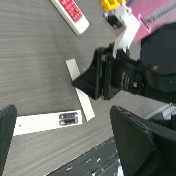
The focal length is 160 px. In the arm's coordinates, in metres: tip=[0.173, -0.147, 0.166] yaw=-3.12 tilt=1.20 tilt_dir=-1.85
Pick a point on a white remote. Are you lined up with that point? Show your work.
White remote: pixel (38, 124)
Where the gripper would land if lowered vertically: (11, 115)
Offset right in the picture ~ 0.042 m
Offset up in the picture ~ -0.014 m
Picture right, in the arm's axes = (cos(yaw), sin(yaw)) = (cos(-3.12), sin(-3.12)) = (-1.000, -0.022)
Picture up, in the arm's axes = (-sin(yaw), cos(yaw)) = (0.022, -1.000)
Move = offset right * picture right + offset up * picture up = 0.042 * (-1.000, -0.022) + (-0.014) * (0.022, -1.000) = (-0.042, 0.013) m
Target = tip + move = (0.173, -0.147) + (-0.042, 0.013) = (0.131, -0.134) m
Length of the move = sqrt((-0.042)**2 + 0.013**2) = 0.044 m
Lined up (within 0.02 m)? 0.044 >= 0.02, so no
